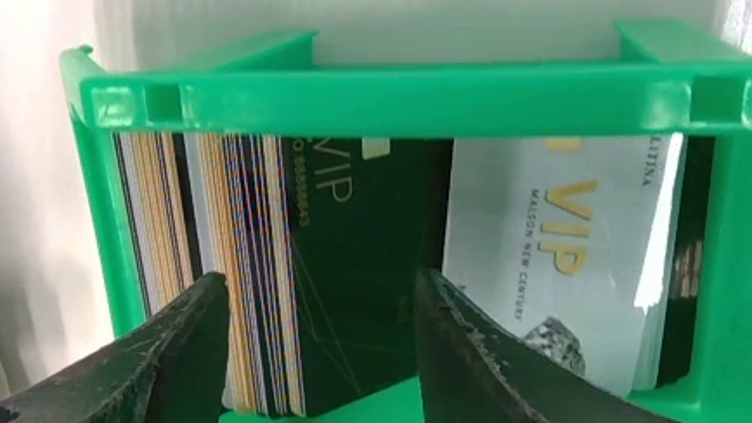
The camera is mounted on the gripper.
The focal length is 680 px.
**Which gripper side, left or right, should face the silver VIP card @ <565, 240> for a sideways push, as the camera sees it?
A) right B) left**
A

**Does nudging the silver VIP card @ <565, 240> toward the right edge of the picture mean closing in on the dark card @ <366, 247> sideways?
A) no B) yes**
A

